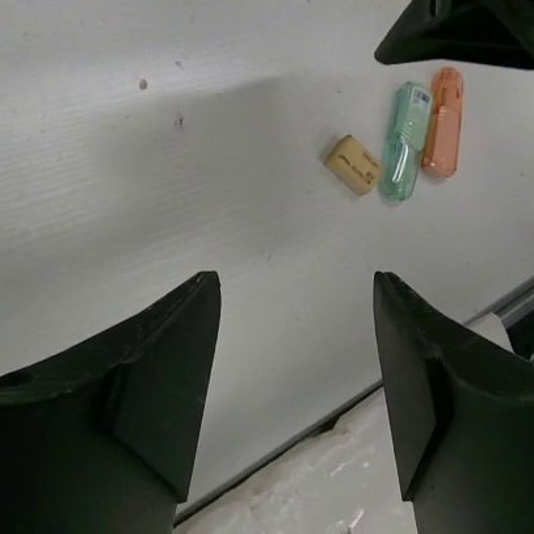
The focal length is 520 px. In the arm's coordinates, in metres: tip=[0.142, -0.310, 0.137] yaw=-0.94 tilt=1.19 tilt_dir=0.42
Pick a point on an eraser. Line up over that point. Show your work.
Eraser: pixel (352, 164)
Where the gripper would land: (183, 314)
Error right in the picture ~ 0.094 m
Error up in the picture ~ 0.092 m
Picture right, in the arm's axes = (cos(yaw), sin(yaw)) = (cos(-0.94), sin(-0.94)) = (0.590, -0.808)
Picture up, in the arm's axes = (-sin(yaw), cos(yaw)) = (0.808, 0.590)
Move = error right * picture right + error up * picture up = 0.094 * (0.590, -0.808) + 0.092 * (0.808, 0.590) = (0.130, -0.022) m
Goal = tip + move = (0.142, -0.310) + (0.130, -0.022) = (0.272, -0.332) m
Distance to move = sqrt(0.130**2 + (-0.022)**2) = 0.132 m
Lined up to begin with (within 0.02 m)? 0.132 >= 0.02, so no
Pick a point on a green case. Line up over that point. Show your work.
Green case: pixel (404, 141)
Where the gripper would land: (183, 314)
Error right in the picture ~ 0.135 m
Error up in the picture ~ 0.116 m
Picture right, in the arm's axes = (cos(yaw), sin(yaw)) = (cos(-0.94), sin(-0.94)) = (0.590, -0.808)
Picture up, in the arm's axes = (-sin(yaw), cos(yaw)) = (0.808, 0.590)
Move = error right * picture right + error up * picture up = 0.135 * (0.590, -0.808) + 0.116 * (0.808, 0.590) = (0.173, -0.041) m
Goal = tip + move = (0.142, -0.310) + (0.173, -0.041) = (0.315, -0.351) m
Distance to move = sqrt(0.173**2 + (-0.041)**2) = 0.178 m
Lined up to begin with (within 0.02 m)? 0.178 >= 0.02, so no
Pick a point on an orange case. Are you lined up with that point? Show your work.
Orange case: pixel (444, 139)
Where the gripper would land: (183, 314)
Error right in the picture ~ 0.168 m
Error up in the picture ~ 0.123 m
Picture right, in the arm's axes = (cos(yaw), sin(yaw)) = (cos(-0.94), sin(-0.94)) = (0.590, -0.808)
Picture up, in the arm's axes = (-sin(yaw), cos(yaw)) = (0.808, 0.590)
Move = error right * picture right + error up * picture up = 0.168 * (0.590, -0.808) + 0.123 * (0.808, 0.590) = (0.199, -0.063) m
Goal = tip + move = (0.142, -0.310) + (0.199, -0.063) = (0.341, -0.373) m
Distance to move = sqrt(0.199**2 + (-0.063)**2) = 0.209 m
Lined up (within 0.02 m)? 0.209 >= 0.02, so no
